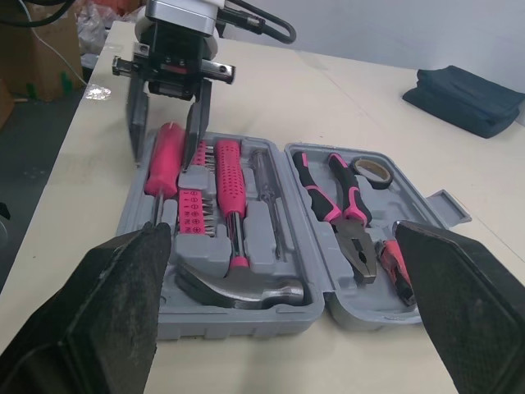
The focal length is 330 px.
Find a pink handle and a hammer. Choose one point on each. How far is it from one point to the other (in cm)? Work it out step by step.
Pink handle: at (165, 166), depth ~ 24.5 cm
Hammer: at (243, 289), depth ~ 18.2 cm
Difference in the image plane ~ 9.8 cm
Depth difference = 24.5 - 18.2 = 6.3 cm
Total distance = sqrt(difference in the image plane**2 + depth difference**2) = sqrt(9.8**2 + 6.3**2) = 11.7 cm
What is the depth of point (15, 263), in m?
0.185
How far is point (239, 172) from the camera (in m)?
0.268
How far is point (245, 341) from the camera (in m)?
0.174
